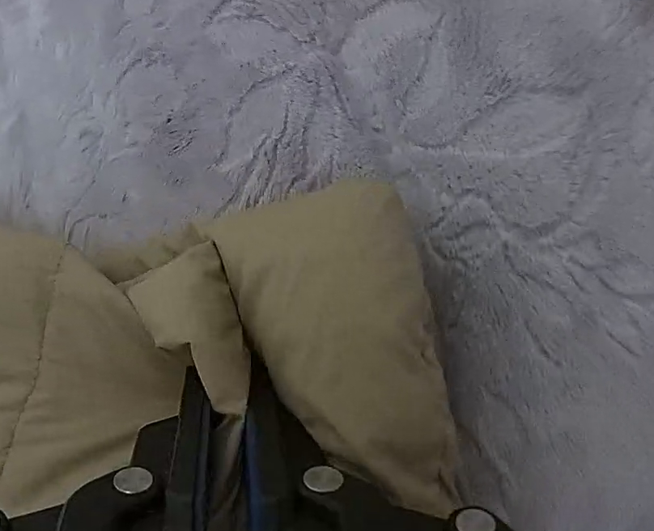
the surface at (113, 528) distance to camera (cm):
6.4
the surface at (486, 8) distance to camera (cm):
11.1
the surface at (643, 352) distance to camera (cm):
9.0
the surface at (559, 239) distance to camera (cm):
10.3
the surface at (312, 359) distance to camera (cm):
9.7
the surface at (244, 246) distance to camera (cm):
10.7
